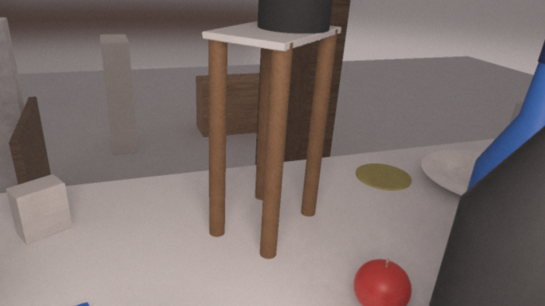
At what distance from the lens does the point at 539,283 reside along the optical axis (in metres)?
0.204

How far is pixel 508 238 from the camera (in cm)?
21.1

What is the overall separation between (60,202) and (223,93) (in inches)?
10.68

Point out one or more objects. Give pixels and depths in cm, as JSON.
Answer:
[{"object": "coaster", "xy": [383, 177], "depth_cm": 78.2}]

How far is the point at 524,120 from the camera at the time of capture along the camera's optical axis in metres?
0.379

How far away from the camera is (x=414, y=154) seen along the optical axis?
89.2cm

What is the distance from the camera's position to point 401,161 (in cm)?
85.7

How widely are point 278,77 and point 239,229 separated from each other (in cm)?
25.0

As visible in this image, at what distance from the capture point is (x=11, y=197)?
1.734ft

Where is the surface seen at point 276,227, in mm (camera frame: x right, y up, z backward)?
(5, -94, -539)

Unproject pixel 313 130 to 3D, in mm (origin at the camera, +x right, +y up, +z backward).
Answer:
(56, 31, -598)

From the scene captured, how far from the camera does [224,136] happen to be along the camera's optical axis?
0.534 meters

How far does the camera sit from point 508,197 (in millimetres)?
217

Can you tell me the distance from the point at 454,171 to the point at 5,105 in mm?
1976
